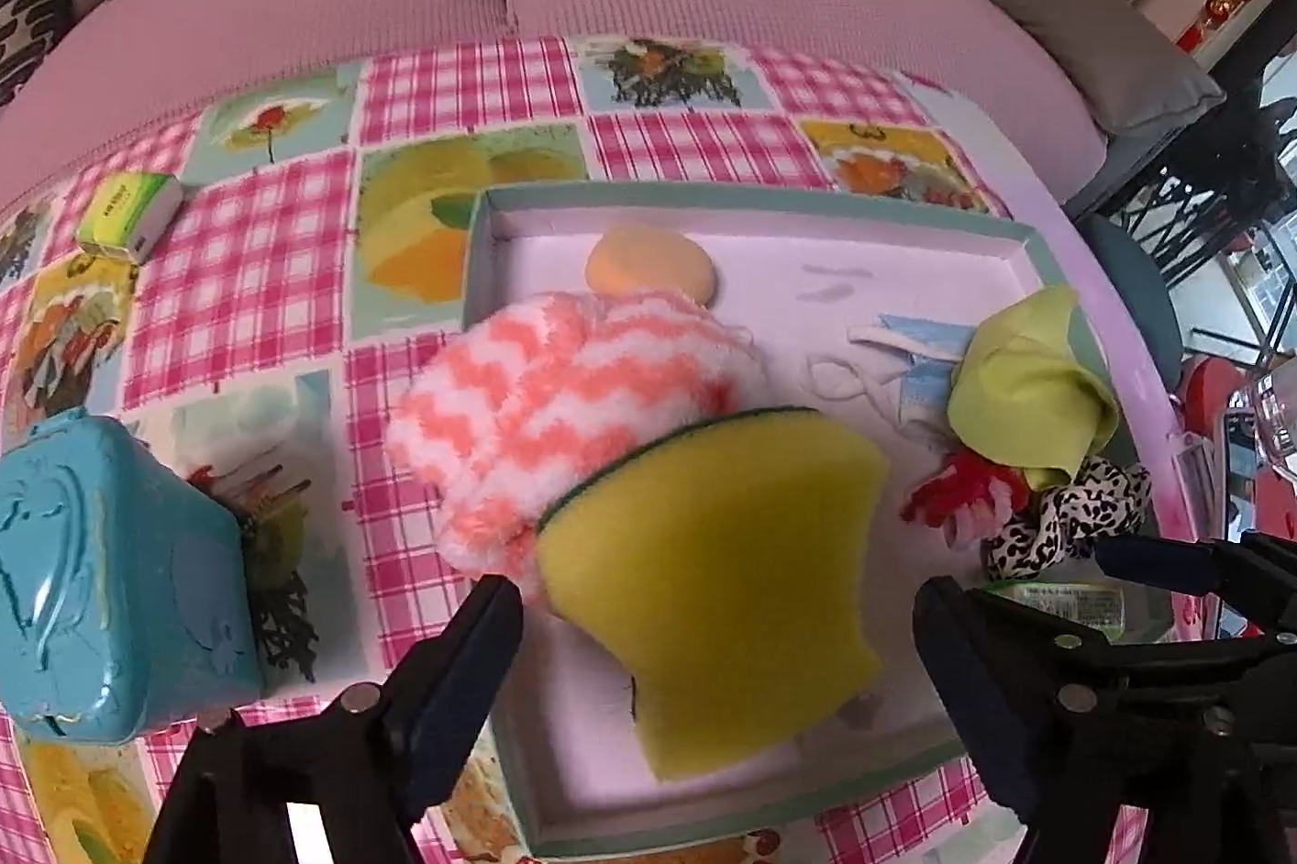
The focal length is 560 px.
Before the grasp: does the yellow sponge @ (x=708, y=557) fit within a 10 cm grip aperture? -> yes
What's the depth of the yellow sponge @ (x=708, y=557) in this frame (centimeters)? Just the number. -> 11.2
